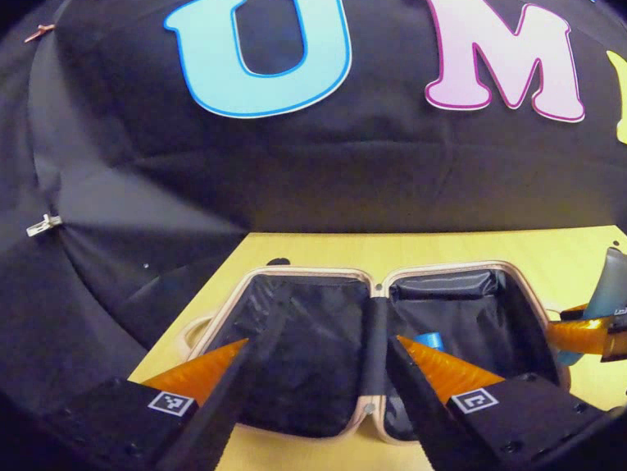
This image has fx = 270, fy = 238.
Query: Is pixel (315, 26) set back farther from the camera than pixel (274, 285)?
Result: no
Query: Pixel (406, 212) is how far from the camera in centimetres?
Result: 52.9 centimeters
Query: Would pixel (356, 313) be more than 50 centimeters from the camera in this shot?
Result: no
Query: which one closer to camera, pixel (176, 262) or pixel (356, 148)?
Result: pixel (356, 148)
Query: Estimate the distance from the camera to pixel (343, 134). In centimetres, please.
Result: 41.6 centimeters
